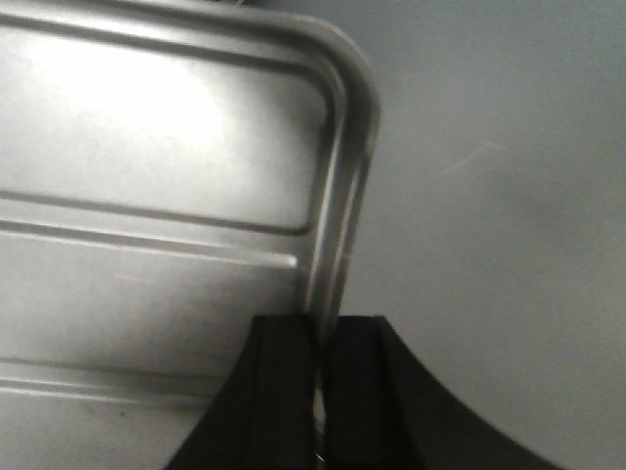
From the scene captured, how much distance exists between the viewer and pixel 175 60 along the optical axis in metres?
0.110

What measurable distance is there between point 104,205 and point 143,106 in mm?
26

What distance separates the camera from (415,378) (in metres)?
0.086

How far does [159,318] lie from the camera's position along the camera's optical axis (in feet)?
0.411

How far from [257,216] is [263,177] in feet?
0.034

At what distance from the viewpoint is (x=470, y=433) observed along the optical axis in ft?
0.227

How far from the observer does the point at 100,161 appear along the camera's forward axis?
0.117 m

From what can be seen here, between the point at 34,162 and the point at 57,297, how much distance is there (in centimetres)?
3.5

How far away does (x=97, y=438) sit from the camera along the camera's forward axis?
139 mm

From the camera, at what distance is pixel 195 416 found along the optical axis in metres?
0.140

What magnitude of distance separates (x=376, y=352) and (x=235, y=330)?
0.154 ft

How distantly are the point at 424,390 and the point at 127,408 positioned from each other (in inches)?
3.62

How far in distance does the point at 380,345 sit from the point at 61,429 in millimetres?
99

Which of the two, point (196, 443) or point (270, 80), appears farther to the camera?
point (270, 80)

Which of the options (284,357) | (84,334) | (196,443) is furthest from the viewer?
(84,334)

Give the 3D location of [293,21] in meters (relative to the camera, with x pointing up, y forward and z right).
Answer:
(0.042, 0.103, -0.004)

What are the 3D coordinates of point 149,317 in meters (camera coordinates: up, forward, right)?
(-0.025, 0.125, -0.042)

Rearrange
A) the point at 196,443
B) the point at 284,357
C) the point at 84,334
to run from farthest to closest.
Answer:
the point at 84,334
the point at 284,357
the point at 196,443

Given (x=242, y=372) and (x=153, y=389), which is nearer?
(x=242, y=372)

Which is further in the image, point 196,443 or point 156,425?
point 156,425

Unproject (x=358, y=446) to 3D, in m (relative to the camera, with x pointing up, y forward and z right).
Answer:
(-0.036, 0.077, 0.007)

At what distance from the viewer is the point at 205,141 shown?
11.8 cm

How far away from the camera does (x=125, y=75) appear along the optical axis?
0.358ft
